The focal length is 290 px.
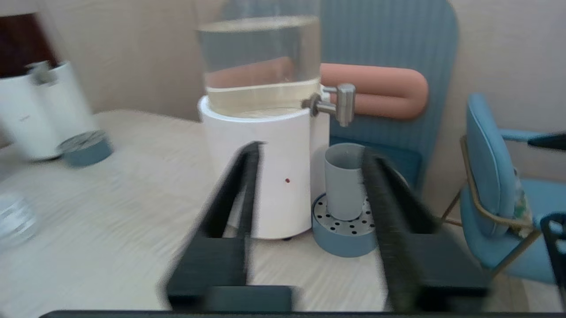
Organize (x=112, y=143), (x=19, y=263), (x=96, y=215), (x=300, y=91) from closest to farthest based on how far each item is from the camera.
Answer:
1. (x=300, y=91)
2. (x=19, y=263)
3. (x=96, y=215)
4. (x=112, y=143)

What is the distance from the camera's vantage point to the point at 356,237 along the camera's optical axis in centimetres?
46.5

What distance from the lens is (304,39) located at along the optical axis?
0.391 metres

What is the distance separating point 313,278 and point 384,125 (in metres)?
1.066

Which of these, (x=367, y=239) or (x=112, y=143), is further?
(x=112, y=143)

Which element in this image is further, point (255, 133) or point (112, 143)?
point (112, 143)

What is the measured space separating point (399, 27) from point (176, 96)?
1097mm

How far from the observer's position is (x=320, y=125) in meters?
0.450

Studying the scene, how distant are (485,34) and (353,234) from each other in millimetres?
1016

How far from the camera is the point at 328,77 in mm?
1337

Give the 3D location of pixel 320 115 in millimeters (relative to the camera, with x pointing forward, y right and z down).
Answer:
(445, 59, -73)

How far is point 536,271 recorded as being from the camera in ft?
2.718

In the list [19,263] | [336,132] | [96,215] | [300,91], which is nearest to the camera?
[300,91]

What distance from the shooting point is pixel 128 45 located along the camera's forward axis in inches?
48.79

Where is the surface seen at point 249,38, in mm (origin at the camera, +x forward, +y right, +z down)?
(378, -42, -164)

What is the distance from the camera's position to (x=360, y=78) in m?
1.276

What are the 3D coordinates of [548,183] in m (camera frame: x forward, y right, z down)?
(1.103, 1.028, 0.081)

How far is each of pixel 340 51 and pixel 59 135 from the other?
1.109 metres

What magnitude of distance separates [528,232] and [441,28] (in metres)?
0.750

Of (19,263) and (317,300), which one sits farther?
(19,263)

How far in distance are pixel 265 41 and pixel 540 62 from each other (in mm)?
1134

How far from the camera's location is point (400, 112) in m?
1.267

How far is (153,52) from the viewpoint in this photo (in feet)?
4.414
